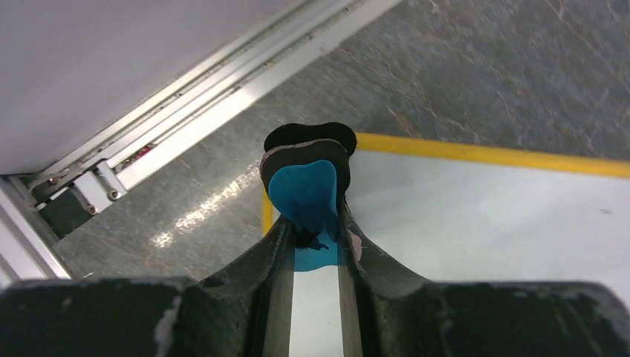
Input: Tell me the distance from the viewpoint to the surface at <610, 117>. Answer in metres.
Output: About 0.350 metres.
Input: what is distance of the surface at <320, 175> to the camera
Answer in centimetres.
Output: About 12.4 centimetres.
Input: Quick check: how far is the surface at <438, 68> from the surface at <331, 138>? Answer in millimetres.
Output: Best guess: 257 millimetres.
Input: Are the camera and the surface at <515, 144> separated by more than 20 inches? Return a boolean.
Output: false
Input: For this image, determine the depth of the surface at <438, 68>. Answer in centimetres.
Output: Roughly 33.7 centimetres from the viewpoint.
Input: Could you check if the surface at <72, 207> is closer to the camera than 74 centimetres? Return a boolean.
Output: true
